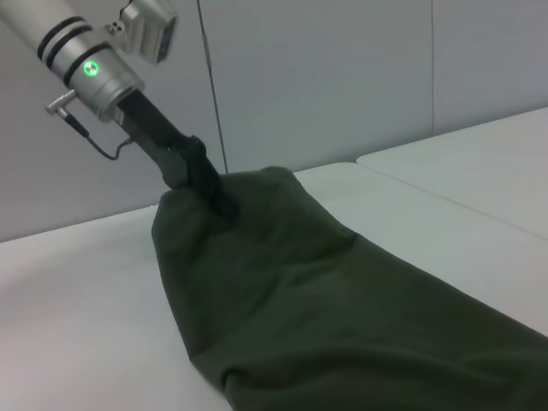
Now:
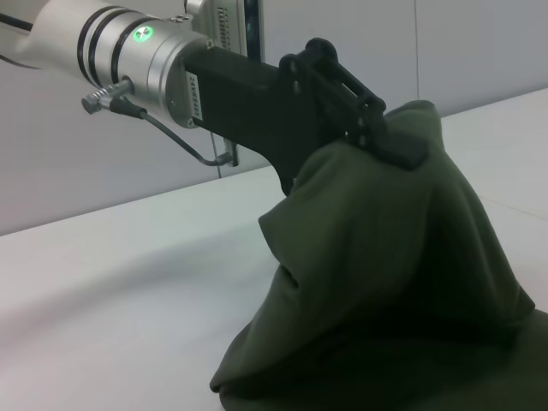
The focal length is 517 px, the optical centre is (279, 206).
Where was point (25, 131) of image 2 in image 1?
[35, 137]
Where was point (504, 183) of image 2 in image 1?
[519, 204]
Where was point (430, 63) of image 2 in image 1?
[446, 75]
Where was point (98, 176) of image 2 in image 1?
[107, 183]
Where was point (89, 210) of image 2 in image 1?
[97, 216]
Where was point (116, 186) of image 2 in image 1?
[124, 193]
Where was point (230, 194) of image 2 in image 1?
hidden
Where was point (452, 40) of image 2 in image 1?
[469, 52]
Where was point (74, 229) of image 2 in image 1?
[81, 236]
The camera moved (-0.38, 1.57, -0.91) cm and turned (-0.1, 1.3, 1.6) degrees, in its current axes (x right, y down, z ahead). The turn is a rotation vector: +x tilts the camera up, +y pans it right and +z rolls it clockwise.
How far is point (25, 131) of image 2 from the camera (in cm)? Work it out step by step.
Same point in image 1: (35, 137)
Lens distortion: small
Without the rotation = (35, 137) rotated by (0.1, -1.3, -1.6) degrees = (19, 142)
Shift in y = 142 − 131 = 11 px
Pixels from centre = 142 − 206 = -64 px
Depth = (focal length × move down − pixels from centre × move ahead) ÷ shift = (517 × 1.57 − (-64) × (-0.91)) ÷ 11 = (811.69 − 58.24) ÷ 11 = 753.45 ÷ 11 = 68.5 cm
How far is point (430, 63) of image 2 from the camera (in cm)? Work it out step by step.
Same point in image 1: (446, 75)
Lens distortion: small
Without the rotation = (446, 75) rotated by (0.1, -1.3, -1.6) degrees = (430, 71)
Shift in y = 71 − 63 = 8 px, too small to triangulate
Depth by eye ≈ 90.2 cm
